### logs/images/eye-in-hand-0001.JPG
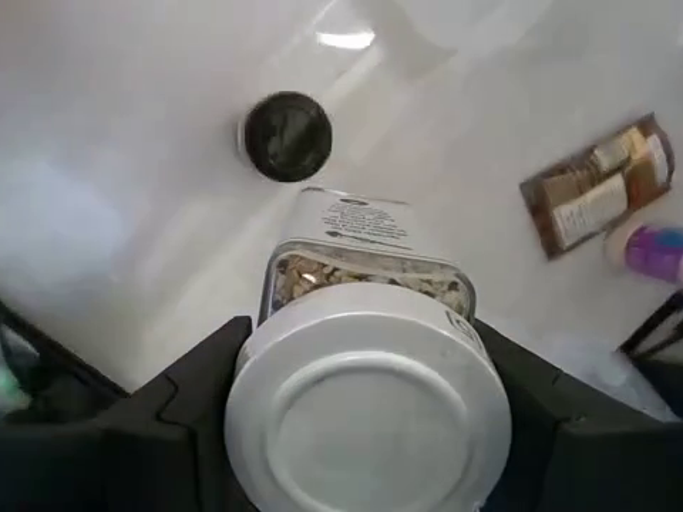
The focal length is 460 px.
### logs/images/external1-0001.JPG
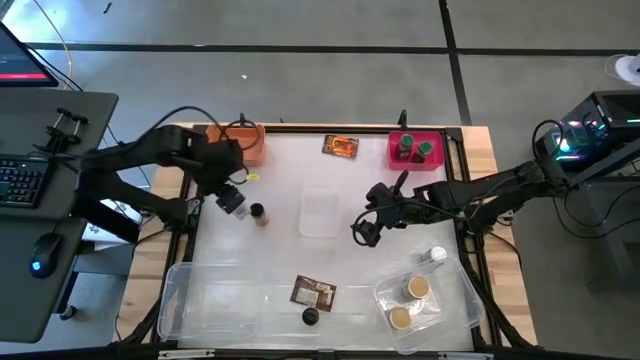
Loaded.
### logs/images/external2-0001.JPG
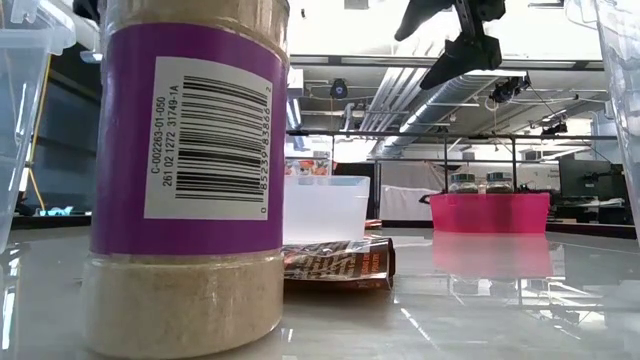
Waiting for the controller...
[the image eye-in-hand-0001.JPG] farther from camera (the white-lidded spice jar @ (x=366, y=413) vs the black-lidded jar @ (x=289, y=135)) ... the black-lidded jar
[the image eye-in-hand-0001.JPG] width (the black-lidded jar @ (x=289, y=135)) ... 4.4 cm
